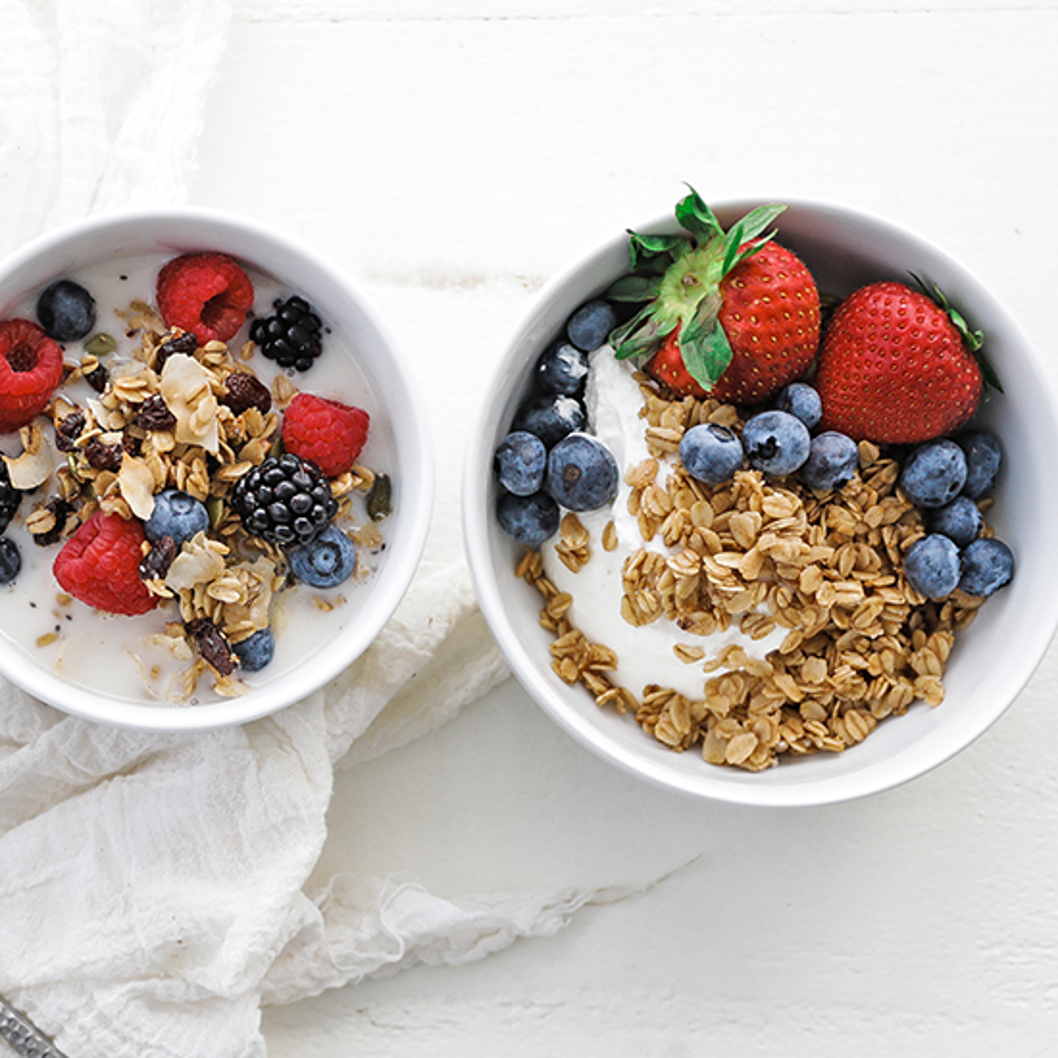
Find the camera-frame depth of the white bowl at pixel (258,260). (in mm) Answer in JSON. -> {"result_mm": 479}
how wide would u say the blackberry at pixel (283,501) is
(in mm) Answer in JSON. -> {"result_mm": 21}
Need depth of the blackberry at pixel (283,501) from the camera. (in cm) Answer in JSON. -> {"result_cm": 45.2}
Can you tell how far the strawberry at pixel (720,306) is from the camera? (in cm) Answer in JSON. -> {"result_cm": 45.3}
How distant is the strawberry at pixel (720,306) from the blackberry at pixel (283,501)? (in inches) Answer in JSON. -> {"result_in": 4.5}
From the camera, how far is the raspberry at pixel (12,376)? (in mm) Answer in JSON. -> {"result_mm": 464}
